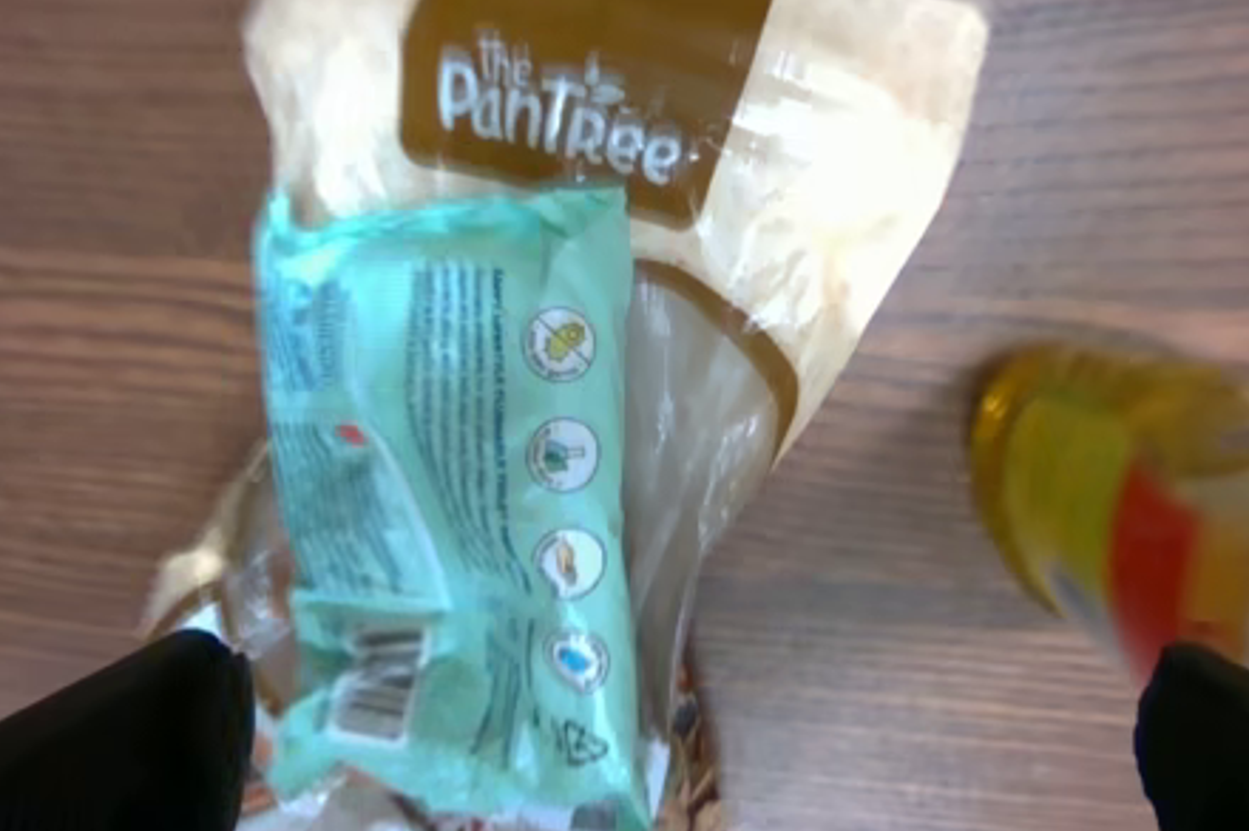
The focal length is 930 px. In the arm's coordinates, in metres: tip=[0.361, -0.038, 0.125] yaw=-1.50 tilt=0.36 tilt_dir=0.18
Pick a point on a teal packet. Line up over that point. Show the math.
Teal packet: at (444, 304)
Where the gripper would land: (691, 487)
Offset right in the picture ≈ -0.044 m
Offset up in the picture ≈ 0.036 m
Picture right, in the arm's axes = (cos(yaw), sin(yaw)) = (cos(-1.50), sin(-1.50)) = (0.071, -0.997)
Picture up, in the arm's axes = (-sin(yaw), cos(yaw)) = (0.997, 0.071)
Move = offset right * picture right + offset up * picture up = -0.044 * (0.071, -0.997) + 0.036 * (0.997, 0.071) = (0.033, 0.046) m
Target = tip + move = (0.361, -0.038) + (0.033, 0.046) = (0.394, 0.008) m
Length of the move = sqrt(0.033^2 + 0.046^2) = 0.057 m
Lined up already (within 0.02 m)? 0.057 >= 0.02, so no
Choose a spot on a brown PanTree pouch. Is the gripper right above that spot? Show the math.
Brown PanTree pouch: at (495, 49)
Where the gripper would land: (691, 487)
Offset right in the picture ≈ -0.040 m
Offset up in the picture ≈ 0.085 m
Picture right, in the arm's axes = (cos(yaw), sin(yaw)) = (cos(-1.50), sin(-1.50)) = (0.071, -0.997)
Picture up, in the arm's axes = (-sin(yaw), cos(yaw)) = (0.997, 0.071)
Move = offset right * picture right + offset up * picture up = -0.040 * (0.071, -0.997) + 0.085 * (0.997, 0.071) = (0.082, 0.046) m
Target = tip + move = (0.361, -0.038) + (0.082, 0.046) = (0.443, 0.008) m
Length of the move = sqrt(0.082^2 + 0.046^2) = 0.094 m
Lined up (within 0.02 m)? 0.094 >= 0.02, so no
